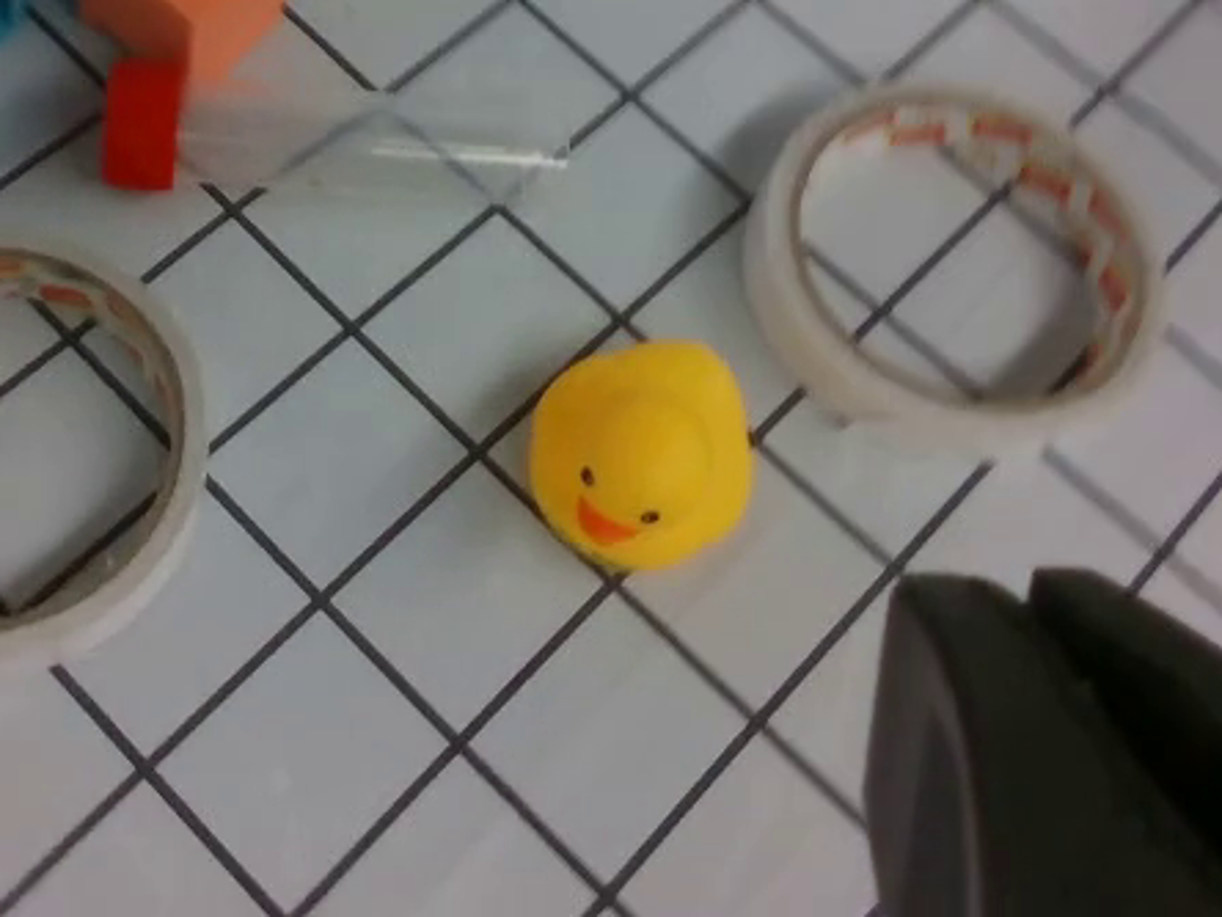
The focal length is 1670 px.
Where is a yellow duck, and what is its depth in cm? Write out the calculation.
Position in the image: (637, 428)
Edge pixels: (529, 473), (747, 442)
Span in the image = sqrt((747 - 529)**2 + (473 - 442)**2) = 220 px
Actual span ~ 4.6 cm
Depth = focal length * actual span / span in the image = 1670 * 4.6 / 220 = 34.9 cm
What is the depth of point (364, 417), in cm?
37.2
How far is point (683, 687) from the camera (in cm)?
35.1
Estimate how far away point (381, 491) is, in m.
0.364
